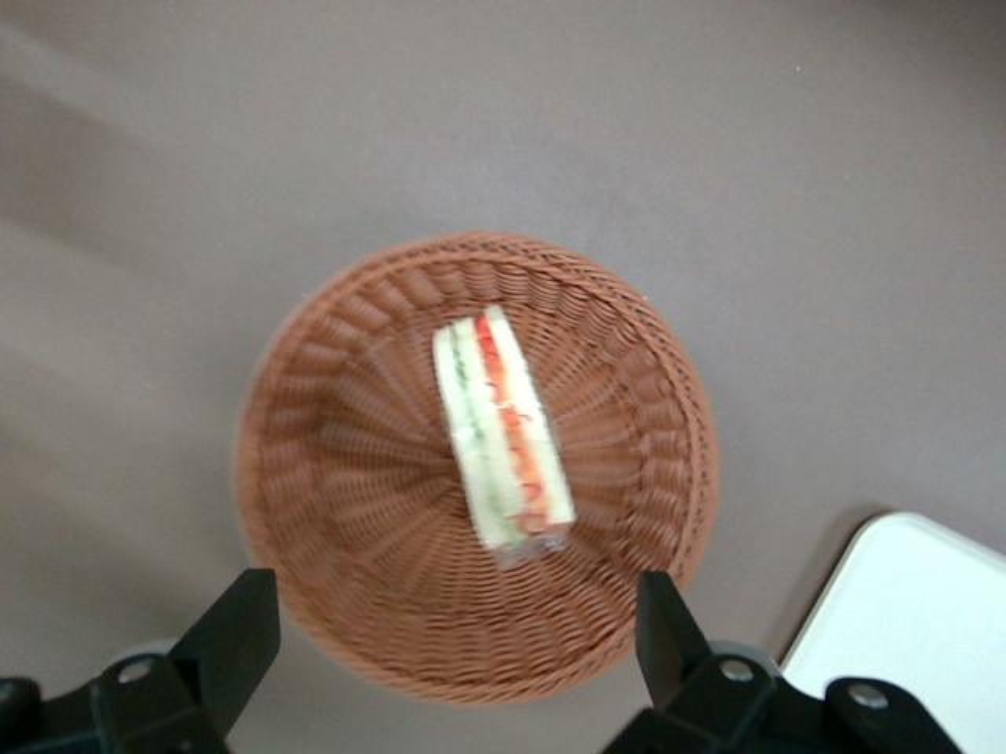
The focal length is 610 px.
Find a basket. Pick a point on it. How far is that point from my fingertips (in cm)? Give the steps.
Where the fingertips would meet: pixel (462, 580), depth ≈ 16.3 cm
Basket: pixel (348, 479), depth ≈ 41.1 cm
Ahead = object depth - fingertip depth = 41.1 - 16.3 = 24.8 cm
Right of the fingertips ≈ -9.5 cm
Down from the fingertips ≈ 1.1 cm
Total distance = sqrt(ahead^2 + right^2 + down^2) = sqrt(24.8^2 + (-9.5)^2 + 1.1^2) = 26.6 cm
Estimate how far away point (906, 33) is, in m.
0.399
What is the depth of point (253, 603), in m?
0.133
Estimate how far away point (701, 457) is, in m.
0.370
